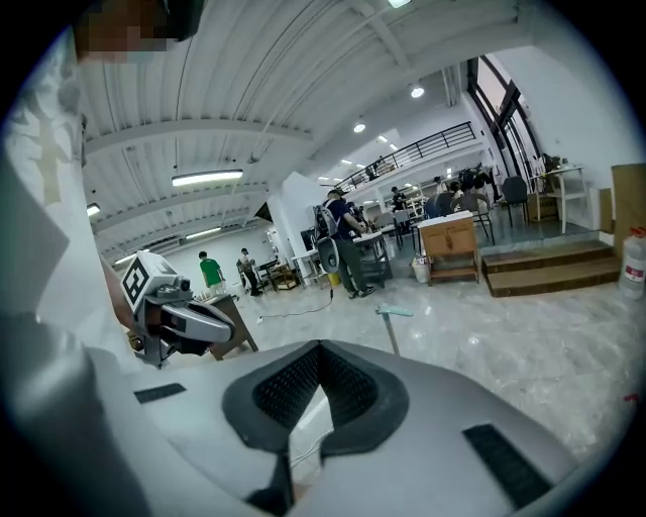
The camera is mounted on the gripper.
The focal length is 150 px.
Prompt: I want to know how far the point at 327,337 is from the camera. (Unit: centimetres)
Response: 146.1

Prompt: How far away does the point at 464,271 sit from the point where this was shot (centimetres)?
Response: 140.3

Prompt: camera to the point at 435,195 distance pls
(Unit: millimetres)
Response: 1890

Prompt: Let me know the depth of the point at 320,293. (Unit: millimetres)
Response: 2816

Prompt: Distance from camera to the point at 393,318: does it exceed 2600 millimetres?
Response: No.

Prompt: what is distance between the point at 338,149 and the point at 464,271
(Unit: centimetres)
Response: 629.1

